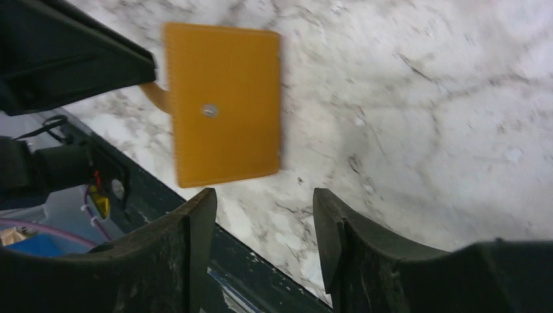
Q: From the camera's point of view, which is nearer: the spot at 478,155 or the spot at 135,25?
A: The spot at 478,155.
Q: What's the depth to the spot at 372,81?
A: About 7 inches.
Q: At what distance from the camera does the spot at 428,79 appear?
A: About 6 inches.
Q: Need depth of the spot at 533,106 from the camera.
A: About 5 inches.
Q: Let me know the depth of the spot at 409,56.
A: About 6 inches.
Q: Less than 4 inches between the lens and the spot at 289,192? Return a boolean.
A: False
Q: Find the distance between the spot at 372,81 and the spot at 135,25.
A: About 10 inches.
